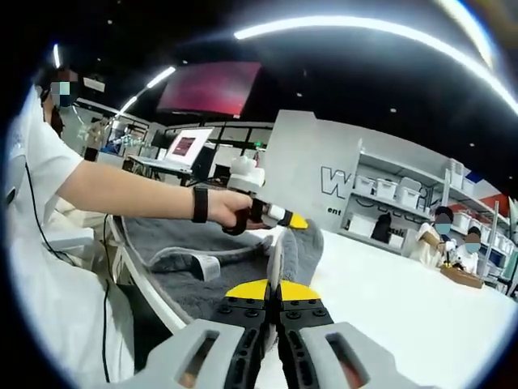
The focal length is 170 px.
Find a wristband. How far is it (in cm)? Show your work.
Pixel: (200, 194)
Endpoints: (199, 222), (200, 187)
Size in pixels = √((200 − 199)² + (222 − 187)²) = 35 px
True size ≈ 6.2 cm
Distance from the camera = focal length × true size / size in pixels = 170 × 6.2 / 35 = 30.1 cm
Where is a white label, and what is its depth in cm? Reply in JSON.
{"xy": [209, 263], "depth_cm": 22.2}
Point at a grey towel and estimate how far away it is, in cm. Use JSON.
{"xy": [155, 242], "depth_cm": 23.9}
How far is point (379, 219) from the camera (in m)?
2.138
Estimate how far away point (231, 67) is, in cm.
68.6
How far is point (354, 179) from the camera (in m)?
2.080
